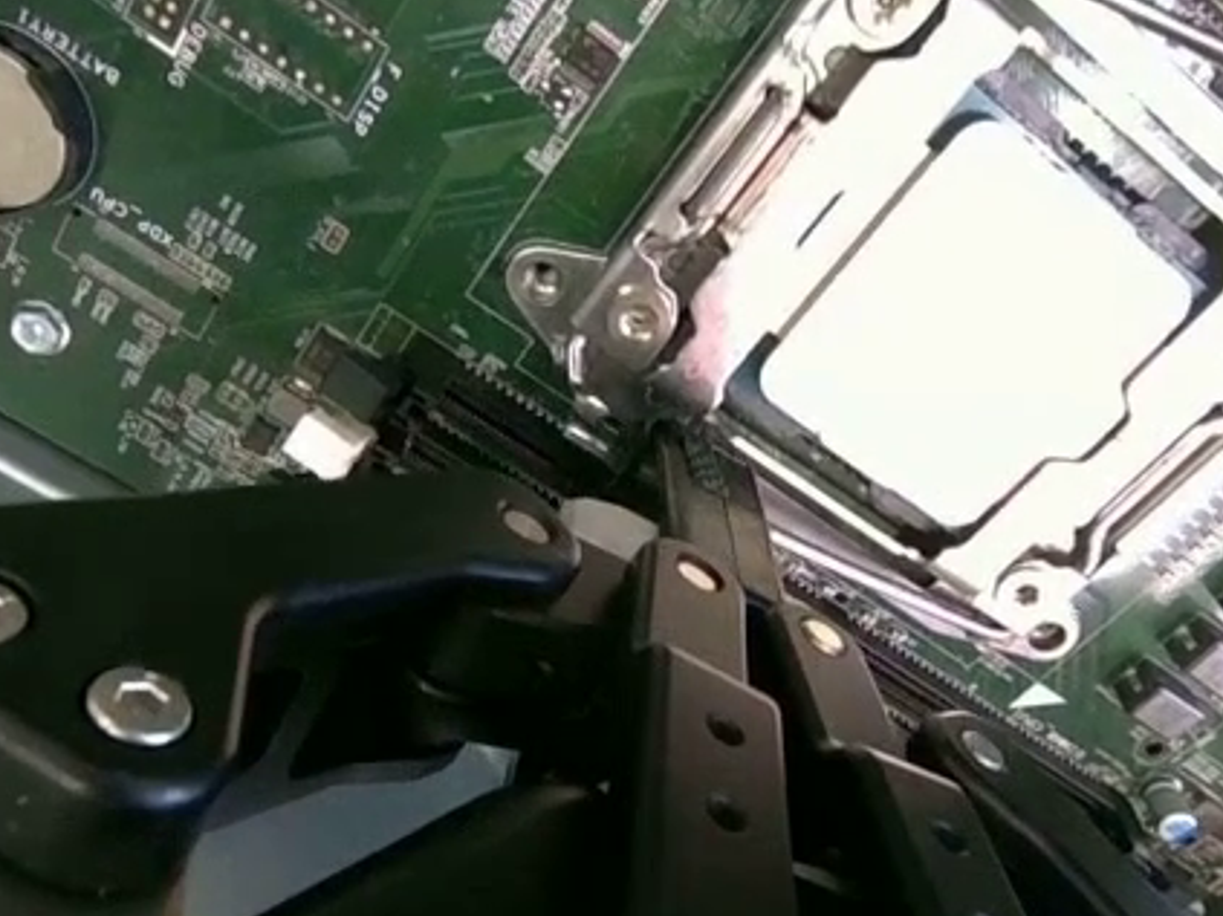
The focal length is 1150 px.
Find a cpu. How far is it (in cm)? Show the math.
Pixel: (987, 275)
Endpoints: (866, 475), (1101, 201)
Span in the image = √((1101 − 866)² + (475 − 201)²) = 361 px
Physical span ≈ 4.4 cm
Depth = focal length × physical span / span in the image = 1150 × 4.4 / 361 = 14.0 cm
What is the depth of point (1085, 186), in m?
0.135
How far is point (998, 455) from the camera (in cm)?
15.5
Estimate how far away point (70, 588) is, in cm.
8.1
